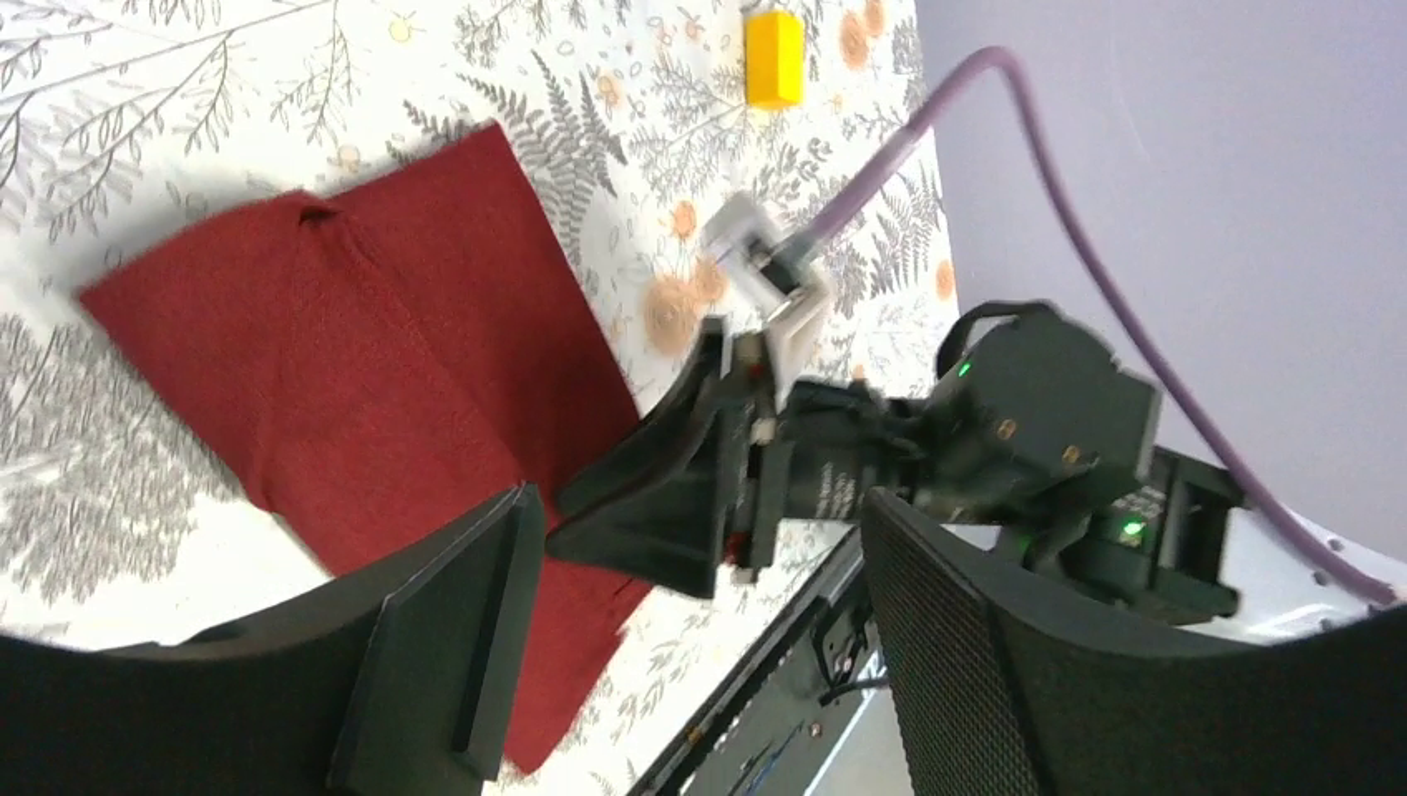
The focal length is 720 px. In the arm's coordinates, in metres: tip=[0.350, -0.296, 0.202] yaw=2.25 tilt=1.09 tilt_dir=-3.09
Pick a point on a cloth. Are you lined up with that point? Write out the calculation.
Cloth: pixel (369, 368)
Spot straight below the gripper: (342, 433)
Error right in the picture ≈ 0.009 m
Error up in the picture ≈ 0.024 m
Picture right, in the arm's axes = (cos(yaw), sin(yaw)) = (cos(2.25), sin(2.25)) = (-0.628, 0.778)
Picture up, in the arm's axes = (-sin(yaw), cos(yaw)) = (-0.778, -0.628)
Move = error right * picture right + error up * picture up = 0.009 * (-0.628, 0.778) + 0.024 * (-0.778, -0.628) = (-0.024, -0.008) m
Target = tip + move = (0.350, -0.296) + (-0.024, -0.008) = (0.326, -0.304) m
Distance to move = sqrt((-0.024)^2 + (-0.008)^2) = 0.025 m
Lined up (within 0.02 m)? 0.025 >= 0.02, so no
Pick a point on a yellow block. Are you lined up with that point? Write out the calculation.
Yellow block: pixel (774, 37)
Spot straight below the gripper: (342, 433)
Error right in the picture ≈ 0.245 m
Error up in the picture ≈ 0.220 m
Picture right, in the arm's axes = (cos(yaw), sin(yaw)) = (cos(2.25), sin(2.25)) = (-0.628, 0.778)
Picture up, in the arm's axes = (-sin(yaw), cos(yaw)) = (-0.778, -0.628)
Move = error right * picture right + error up * picture up = 0.245 * (-0.628, 0.778) + 0.220 * (-0.778, -0.628) = (-0.325, 0.052) m
Target = tip + move = (0.350, -0.296) + (-0.325, 0.052) = (0.025, -0.244) m
Distance to move = sqrt((-0.325)^2 + 0.052^2) = 0.329 m
Lined up (within 0.02 m)? 0.329 >= 0.02, so no
